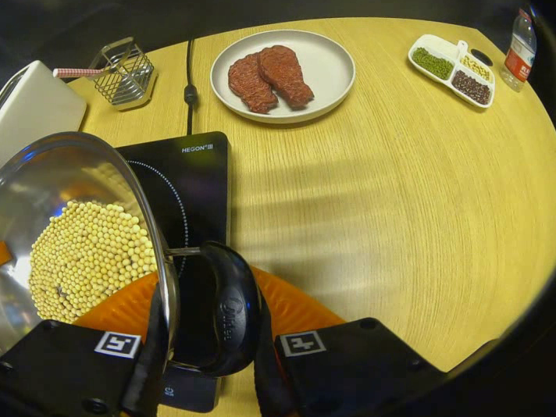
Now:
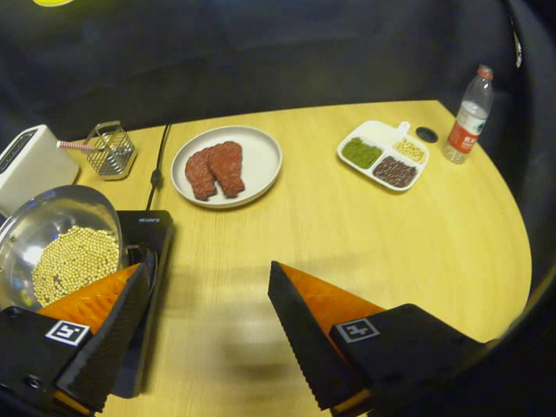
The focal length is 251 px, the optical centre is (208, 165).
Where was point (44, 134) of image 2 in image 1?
[36, 70]
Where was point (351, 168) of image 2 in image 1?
[427, 77]
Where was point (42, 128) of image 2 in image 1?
[34, 64]
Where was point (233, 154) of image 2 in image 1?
[288, 58]
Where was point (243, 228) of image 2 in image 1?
[323, 147]
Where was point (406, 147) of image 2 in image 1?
[471, 64]
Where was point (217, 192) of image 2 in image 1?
[279, 104]
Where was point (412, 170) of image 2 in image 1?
[485, 88]
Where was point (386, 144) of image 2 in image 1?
[454, 58]
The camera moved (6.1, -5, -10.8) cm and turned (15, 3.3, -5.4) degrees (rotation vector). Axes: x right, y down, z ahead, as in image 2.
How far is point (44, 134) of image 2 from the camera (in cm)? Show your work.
In image 1: (36, 70)
Lens distortion: too large to triangulate
Depth ≈ 46.5 cm
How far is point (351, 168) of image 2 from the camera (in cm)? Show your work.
In image 1: (427, 77)
Lens distortion: too large to triangulate
Depth ≈ 39.6 cm
